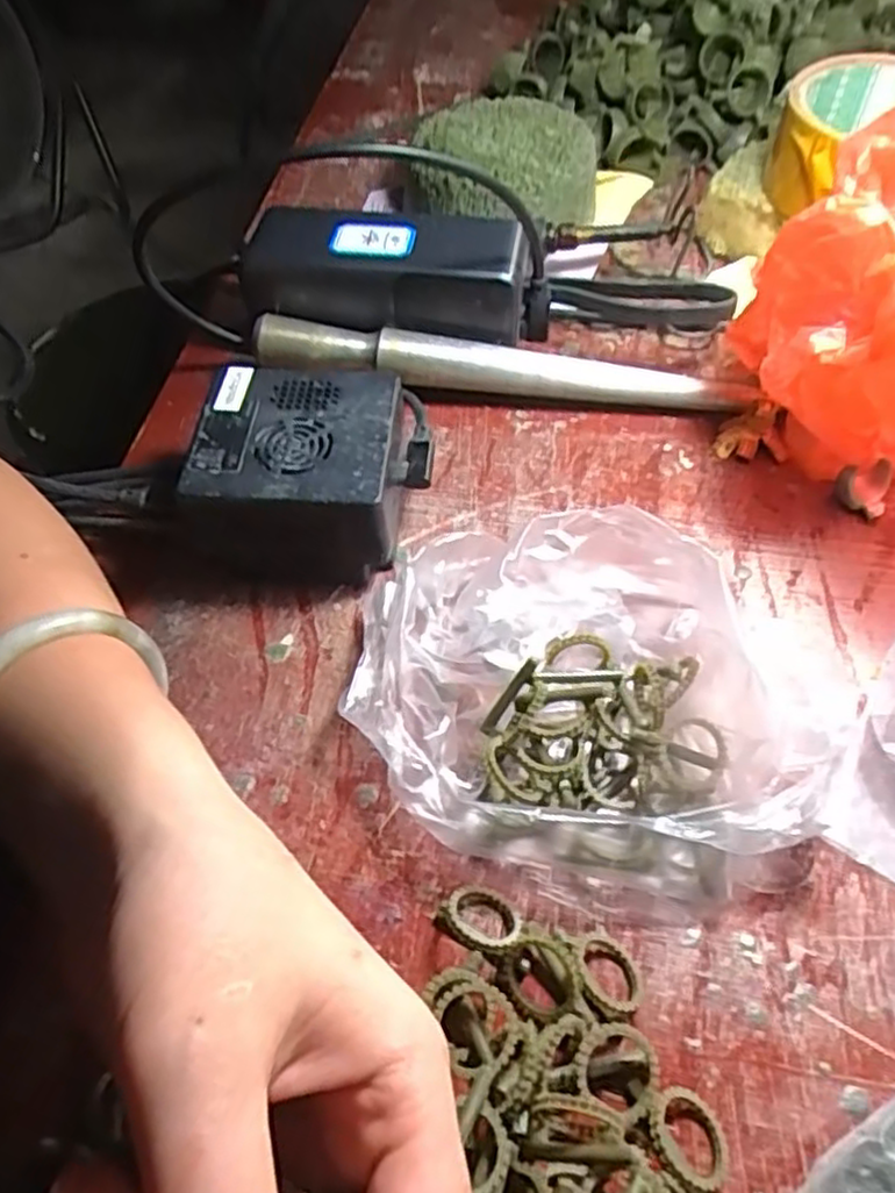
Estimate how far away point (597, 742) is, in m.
0.258
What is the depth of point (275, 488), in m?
0.301
